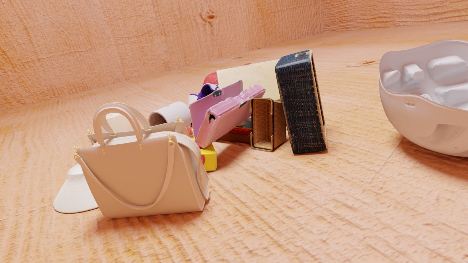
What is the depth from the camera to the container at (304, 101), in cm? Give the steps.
Opposite edges: (292, 53), (310, 152)
Real size across the line of sight: about 21.1 cm
Apparent size = sqrt((310 - 292)^2 + (152 - 53)^2) = 101 px
Focal length: about 340 px
Distance = focal length * real size / apparent size = 340 * 21.1 / 101 = 71.0 cm
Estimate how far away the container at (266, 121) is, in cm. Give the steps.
Opposite edges: (268, 98), (268, 151)
Real size across the line of sight: about 11.8 cm
Apparent size = 151 - 98 = 53 px
Distance = focal length * real size / apparent size = 340 * 11.8 / 53 = 75.7 cm
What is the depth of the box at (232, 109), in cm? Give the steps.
Opposite edges: (194, 134), (264, 88)
Real size across the line of sight: about 19.0 cm
Apparent size = sqrt((264 - 194)^2 + (134 - 88)^2) = 84 px
Distance = focal length * real size / apparent size = 340 * 19.0 / 84 = 76.9 cm
